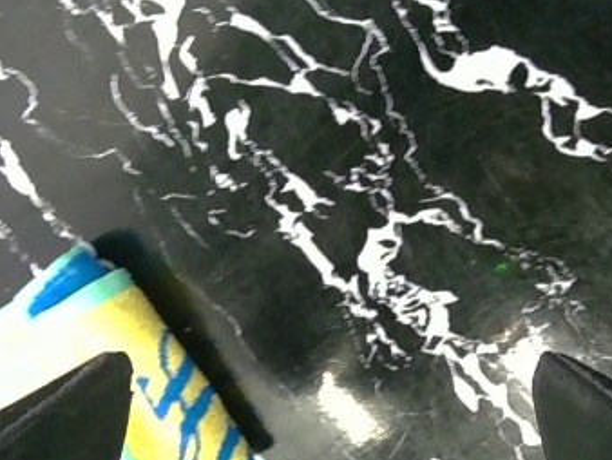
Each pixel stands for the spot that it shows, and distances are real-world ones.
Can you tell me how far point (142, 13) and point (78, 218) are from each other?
0.352ft

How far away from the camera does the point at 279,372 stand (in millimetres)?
324

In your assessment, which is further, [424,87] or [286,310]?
[286,310]

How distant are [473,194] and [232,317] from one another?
129mm

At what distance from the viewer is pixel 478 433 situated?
0.286m

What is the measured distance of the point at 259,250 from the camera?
0.310 meters

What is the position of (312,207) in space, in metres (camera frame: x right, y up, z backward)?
(0.003, 0.009, -0.291)

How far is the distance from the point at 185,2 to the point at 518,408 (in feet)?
0.685

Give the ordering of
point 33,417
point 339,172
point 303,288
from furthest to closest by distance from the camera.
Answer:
point 303,288 → point 339,172 → point 33,417

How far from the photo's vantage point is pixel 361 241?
0.936 ft

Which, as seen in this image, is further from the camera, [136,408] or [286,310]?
[136,408]

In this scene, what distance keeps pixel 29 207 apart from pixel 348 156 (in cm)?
18.2

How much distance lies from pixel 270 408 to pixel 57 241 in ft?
0.455

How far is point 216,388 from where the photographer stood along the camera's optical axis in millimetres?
345

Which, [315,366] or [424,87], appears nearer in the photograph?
[424,87]

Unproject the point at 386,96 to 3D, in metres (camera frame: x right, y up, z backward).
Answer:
(0.030, 0.048, -0.263)

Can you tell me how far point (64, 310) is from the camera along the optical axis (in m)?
0.338

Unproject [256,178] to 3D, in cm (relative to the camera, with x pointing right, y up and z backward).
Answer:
(-2.1, 2.1, -29.9)

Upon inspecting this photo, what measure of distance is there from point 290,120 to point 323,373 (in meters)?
0.112

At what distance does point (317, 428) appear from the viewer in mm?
324

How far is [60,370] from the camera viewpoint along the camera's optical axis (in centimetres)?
35.7

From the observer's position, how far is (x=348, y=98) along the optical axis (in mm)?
270

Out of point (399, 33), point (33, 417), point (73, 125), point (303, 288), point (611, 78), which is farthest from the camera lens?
point (73, 125)
